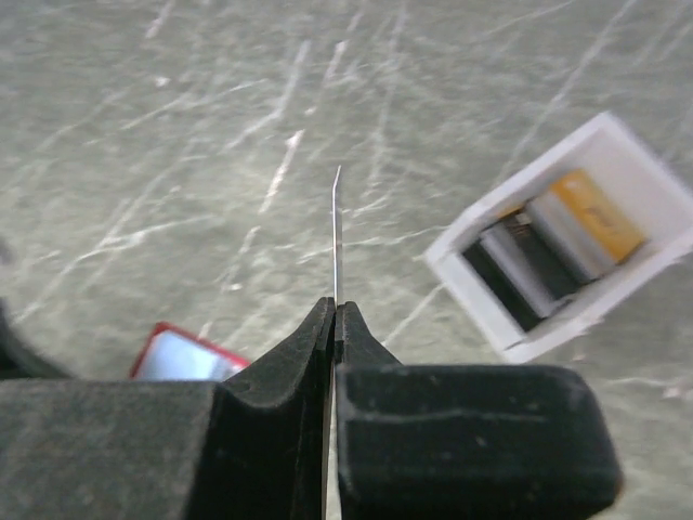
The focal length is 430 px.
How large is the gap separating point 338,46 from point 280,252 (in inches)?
9.47

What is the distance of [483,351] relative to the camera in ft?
1.24

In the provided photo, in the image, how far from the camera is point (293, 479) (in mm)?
62

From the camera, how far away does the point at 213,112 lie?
1.526 ft

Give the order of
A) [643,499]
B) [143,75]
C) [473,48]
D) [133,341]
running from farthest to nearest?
[143,75] → [473,48] → [133,341] → [643,499]

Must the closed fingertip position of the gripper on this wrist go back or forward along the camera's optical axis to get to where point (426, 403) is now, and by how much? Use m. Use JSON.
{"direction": "back", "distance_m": 0.117}

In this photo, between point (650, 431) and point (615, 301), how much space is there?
135 millimetres

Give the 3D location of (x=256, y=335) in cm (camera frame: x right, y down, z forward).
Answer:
(-9.3, 7.4, 40.3)

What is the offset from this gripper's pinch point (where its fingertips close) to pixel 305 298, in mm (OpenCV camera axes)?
(-43, 23, 257)

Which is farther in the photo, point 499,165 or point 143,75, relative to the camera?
point 143,75

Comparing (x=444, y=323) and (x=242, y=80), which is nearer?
(x=444, y=323)

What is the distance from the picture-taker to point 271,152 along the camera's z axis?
44.6 cm

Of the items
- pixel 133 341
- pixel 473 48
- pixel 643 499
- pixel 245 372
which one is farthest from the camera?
pixel 473 48

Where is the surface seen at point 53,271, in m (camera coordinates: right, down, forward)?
(-0.315, 0.015, 0.441)

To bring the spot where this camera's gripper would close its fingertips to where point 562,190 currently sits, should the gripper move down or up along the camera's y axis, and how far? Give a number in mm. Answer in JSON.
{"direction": "up", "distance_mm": 76}

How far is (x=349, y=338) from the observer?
105 mm

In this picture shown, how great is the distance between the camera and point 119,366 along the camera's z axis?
0.41 m

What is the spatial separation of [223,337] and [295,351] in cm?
33.3

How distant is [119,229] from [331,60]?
0.29 m

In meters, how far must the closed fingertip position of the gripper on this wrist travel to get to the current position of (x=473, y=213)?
0.21

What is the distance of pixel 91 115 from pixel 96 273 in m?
0.19

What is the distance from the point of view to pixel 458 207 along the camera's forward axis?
16.22 inches

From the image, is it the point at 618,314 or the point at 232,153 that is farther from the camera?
the point at 232,153

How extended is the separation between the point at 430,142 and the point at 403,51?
11.3 centimetres

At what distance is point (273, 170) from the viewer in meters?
0.44

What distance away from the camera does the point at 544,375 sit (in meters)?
0.03

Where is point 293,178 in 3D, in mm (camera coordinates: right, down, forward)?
(-62, -81, 437)
